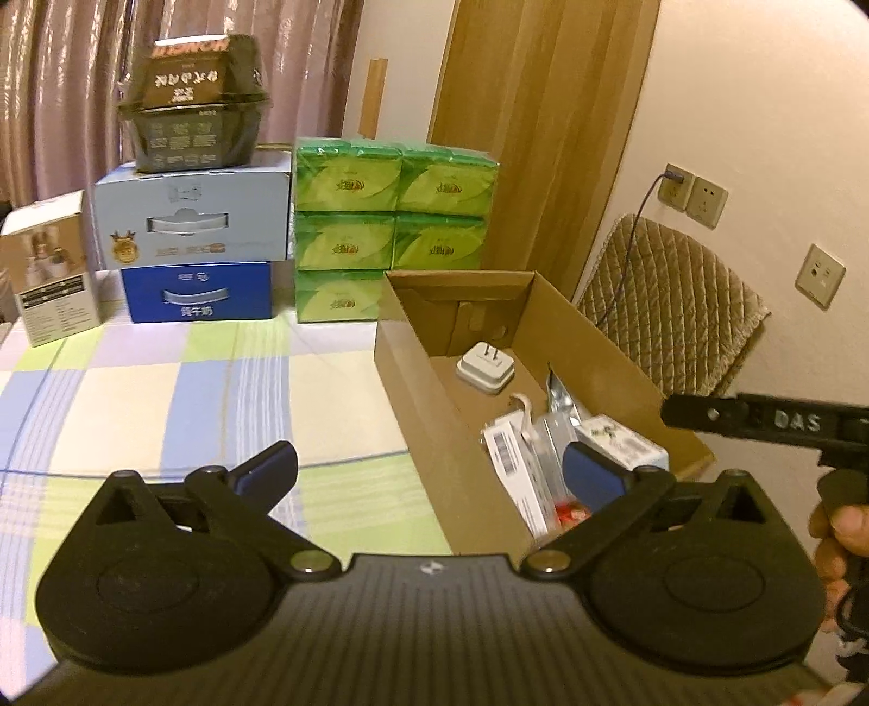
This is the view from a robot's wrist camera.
Using the cardboard box at pixel (433, 315) as the origin, is the barcode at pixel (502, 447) up or down along the image's vertical axis?
A. down B. up
A
Up or down in the image: which way must the cardboard box at pixel (433, 315) move to reach the small white box at pixel (617, 442)?
A. up B. down
B
Is the white plug adapter over 3 centimetres across?
A. Yes B. No
A
Which way, closer to the camera or farther from it, must the cardboard box at pixel (433, 315) be carried to arrive at the small white box at pixel (617, 442)?
A. farther B. closer
B
To reach the small white box at pixel (617, 442), does the white plug adapter need to go left or right, judging by the image?
A. right B. left
A
camera-relative depth of the white plug adapter versus the barcode: farther or closer?
A. closer B. farther
B
